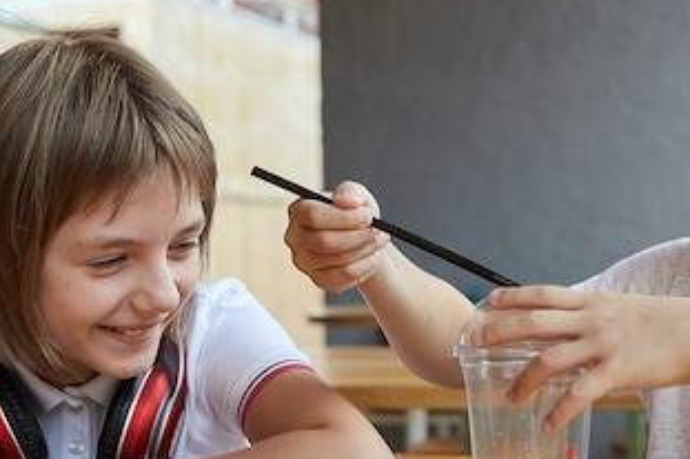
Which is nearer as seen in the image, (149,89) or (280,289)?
(149,89)

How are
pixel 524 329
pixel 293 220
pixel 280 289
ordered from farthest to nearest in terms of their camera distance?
pixel 280 289 → pixel 293 220 → pixel 524 329

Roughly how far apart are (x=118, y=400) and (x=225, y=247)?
6.72 m

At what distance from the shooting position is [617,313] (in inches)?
40.9

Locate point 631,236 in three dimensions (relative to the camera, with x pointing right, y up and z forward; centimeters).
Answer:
(101, -2, 519)

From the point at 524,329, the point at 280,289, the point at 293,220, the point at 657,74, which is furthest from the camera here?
the point at 280,289

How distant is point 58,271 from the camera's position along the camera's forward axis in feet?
4.77

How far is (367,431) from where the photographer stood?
136cm

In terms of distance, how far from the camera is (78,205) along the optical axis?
144 centimetres

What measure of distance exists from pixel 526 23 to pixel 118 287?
402 centimetres

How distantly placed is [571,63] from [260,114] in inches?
191

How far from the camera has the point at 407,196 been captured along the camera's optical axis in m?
5.40

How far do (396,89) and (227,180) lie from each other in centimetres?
343

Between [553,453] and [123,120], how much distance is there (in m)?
0.57

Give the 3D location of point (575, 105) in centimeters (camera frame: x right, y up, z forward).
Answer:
(82, 44, 524)

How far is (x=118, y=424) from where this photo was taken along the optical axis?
1484mm

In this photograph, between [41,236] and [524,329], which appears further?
[41,236]

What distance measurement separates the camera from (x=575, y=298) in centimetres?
104

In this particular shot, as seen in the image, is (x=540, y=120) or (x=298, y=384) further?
(x=540, y=120)

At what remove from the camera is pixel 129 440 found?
1490 millimetres

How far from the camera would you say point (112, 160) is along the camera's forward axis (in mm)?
1429

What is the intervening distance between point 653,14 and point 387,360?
245 cm

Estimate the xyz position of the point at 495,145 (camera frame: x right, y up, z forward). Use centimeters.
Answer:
(54, 30, 531)
